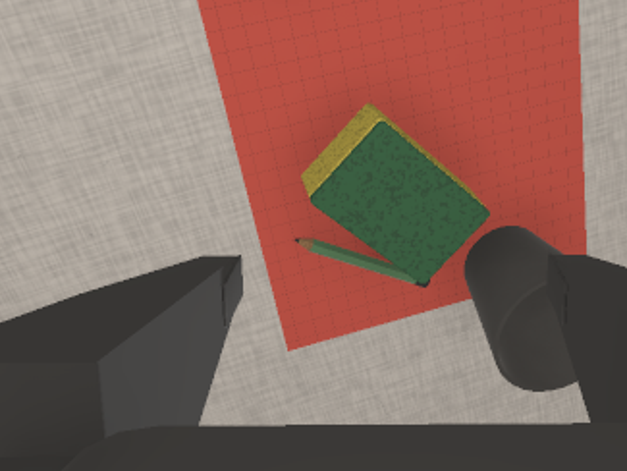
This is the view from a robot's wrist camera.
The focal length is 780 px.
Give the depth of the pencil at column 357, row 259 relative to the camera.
Somewhere near 51.7 cm.

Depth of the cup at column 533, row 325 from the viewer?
It's 53.5 cm away.

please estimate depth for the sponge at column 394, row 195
46.5 cm.

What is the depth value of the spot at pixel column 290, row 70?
Roughly 45.9 cm.

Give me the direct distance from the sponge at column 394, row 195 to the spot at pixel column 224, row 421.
The distance is about 21.7 cm.

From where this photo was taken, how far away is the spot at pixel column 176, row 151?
I'd estimate 47.2 cm.

